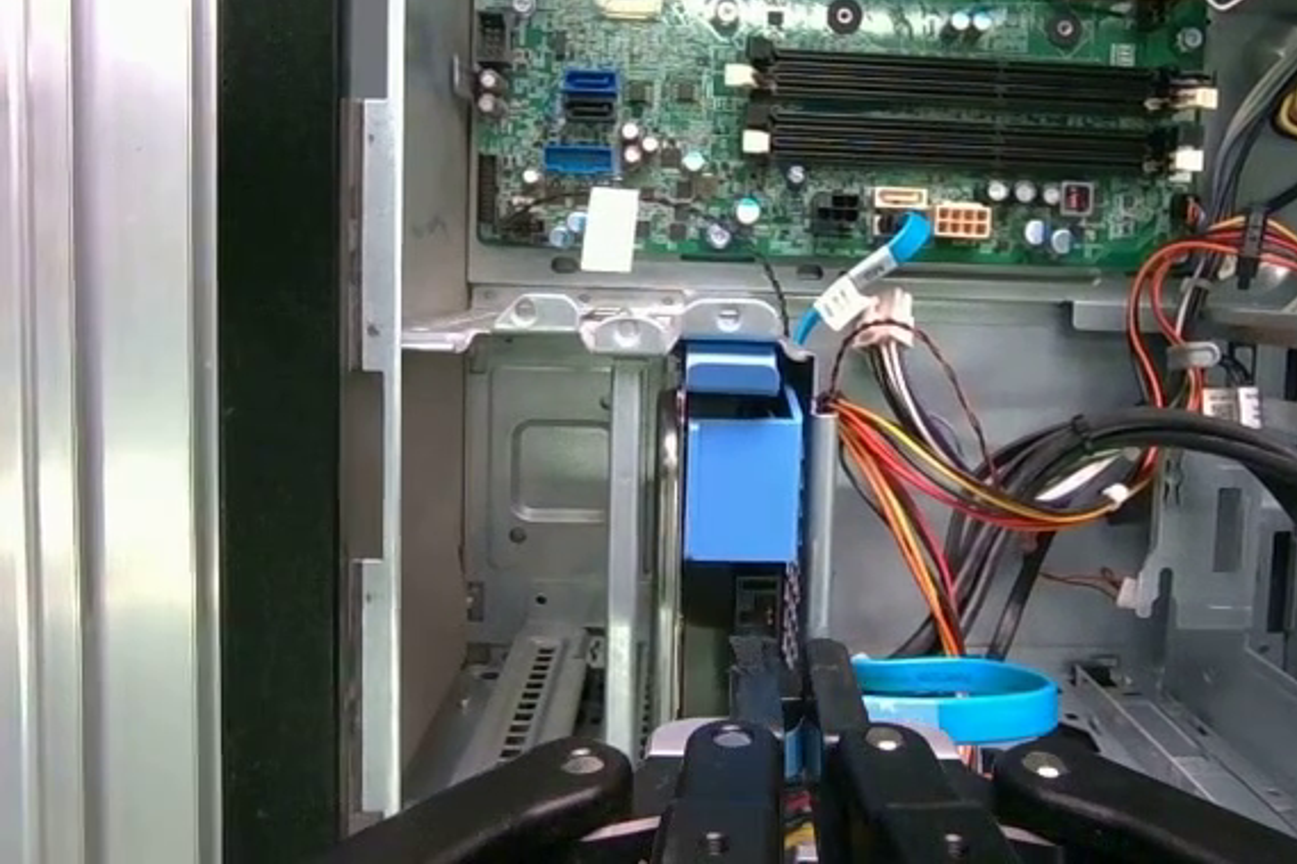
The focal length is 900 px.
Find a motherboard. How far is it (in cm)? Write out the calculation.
Position in the image: (771, 14)
Edge pixels: (476, 2), (1203, 20)
Apparent span = sqrt((1203 - 476)^2 + (20 - 2)^2) = 727 px
Physical span ≈ 24.2 cm
Depth = focal length * physical span / apparent span = 900 * 24.2 / 727 = 30.0 cm
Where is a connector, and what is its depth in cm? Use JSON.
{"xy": [953, 219], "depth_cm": 29.3}
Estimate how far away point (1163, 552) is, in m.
0.271
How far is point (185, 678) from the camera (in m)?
0.317
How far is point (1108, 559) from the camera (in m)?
0.329
